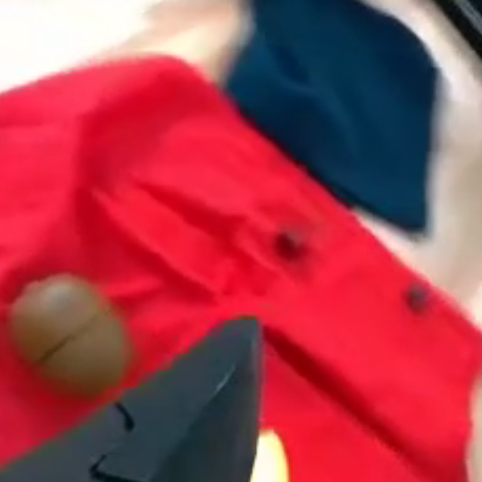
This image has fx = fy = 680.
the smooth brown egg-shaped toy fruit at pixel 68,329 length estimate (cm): 6.6
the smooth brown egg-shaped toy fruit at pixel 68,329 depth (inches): 13.2
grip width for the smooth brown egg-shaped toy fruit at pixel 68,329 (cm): 4.6
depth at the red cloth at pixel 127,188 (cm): 43.4
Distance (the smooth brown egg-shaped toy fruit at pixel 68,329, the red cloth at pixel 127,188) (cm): 12.4
